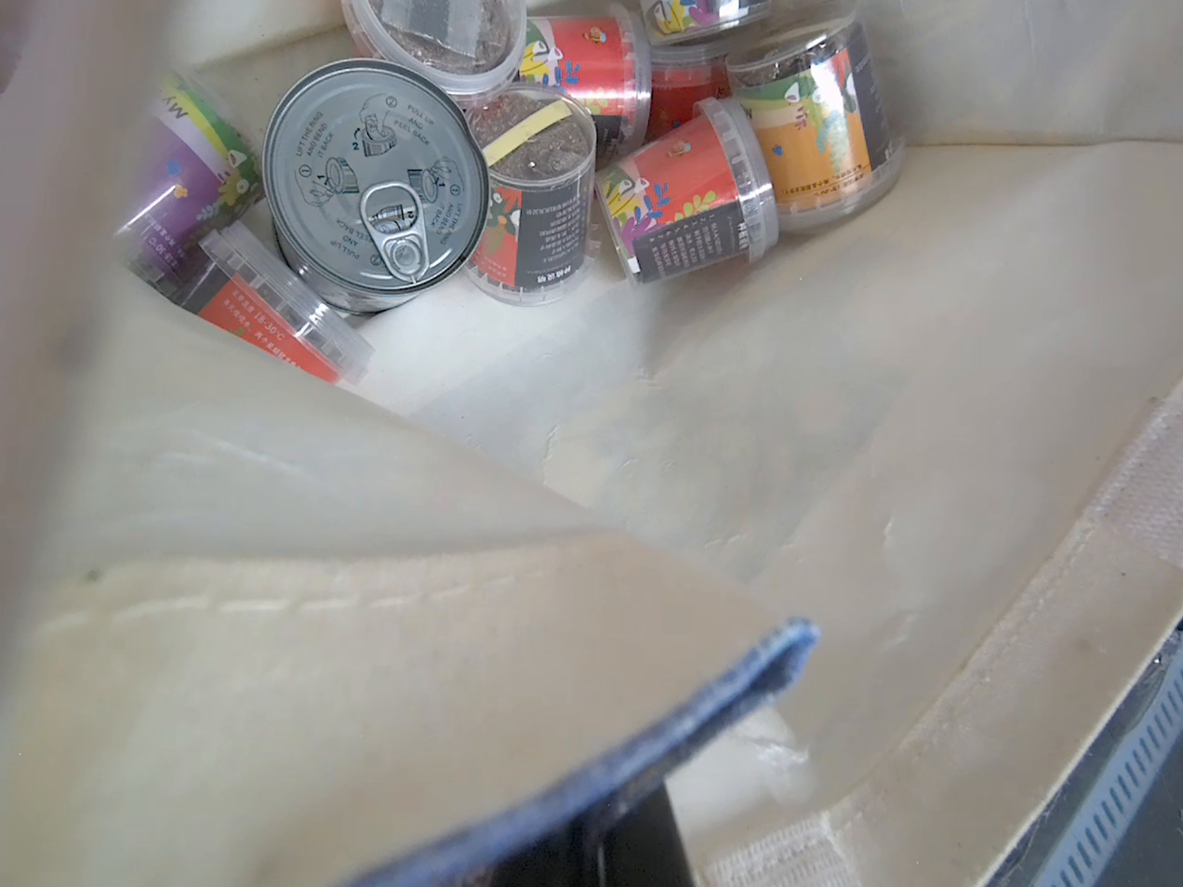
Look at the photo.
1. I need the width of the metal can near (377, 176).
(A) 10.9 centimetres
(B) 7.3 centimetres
(B) 7.3 centimetres
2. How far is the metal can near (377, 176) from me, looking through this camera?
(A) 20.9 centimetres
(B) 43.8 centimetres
(A) 20.9 centimetres
